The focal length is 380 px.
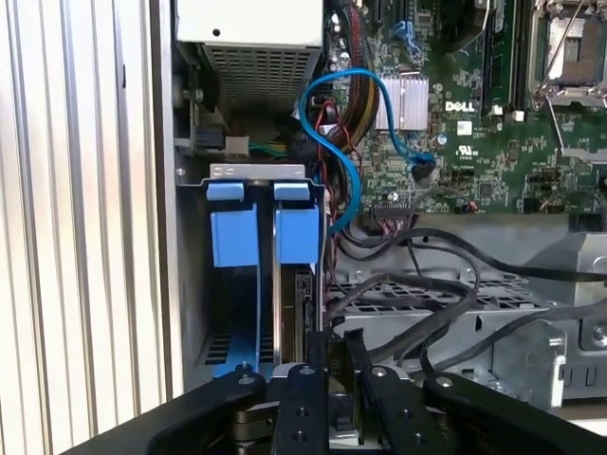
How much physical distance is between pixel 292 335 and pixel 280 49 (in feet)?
0.448

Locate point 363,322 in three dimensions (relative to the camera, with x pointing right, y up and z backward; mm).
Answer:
(41, -60, -251)

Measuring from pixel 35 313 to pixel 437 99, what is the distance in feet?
1.255

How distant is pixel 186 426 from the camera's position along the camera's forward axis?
8.7 cm

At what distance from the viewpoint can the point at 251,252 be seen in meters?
0.180

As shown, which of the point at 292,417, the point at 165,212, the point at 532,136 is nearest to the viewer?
the point at 292,417

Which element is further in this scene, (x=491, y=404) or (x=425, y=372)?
(x=425, y=372)

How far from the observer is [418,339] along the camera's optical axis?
0.254 m

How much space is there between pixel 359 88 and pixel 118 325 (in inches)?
10.68

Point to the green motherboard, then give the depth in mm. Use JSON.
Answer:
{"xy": [474, 142], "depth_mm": 327}

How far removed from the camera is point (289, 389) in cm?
10.2

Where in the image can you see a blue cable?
[346, 72]

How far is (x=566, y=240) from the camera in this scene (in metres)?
0.276

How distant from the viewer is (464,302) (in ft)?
0.873

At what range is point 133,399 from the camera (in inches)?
12.86

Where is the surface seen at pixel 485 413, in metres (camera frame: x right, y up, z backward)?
(0.044, -0.043, -0.089)

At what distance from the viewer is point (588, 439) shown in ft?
0.253

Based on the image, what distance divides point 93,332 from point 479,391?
31.7cm

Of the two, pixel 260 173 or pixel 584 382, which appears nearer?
pixel 260 173
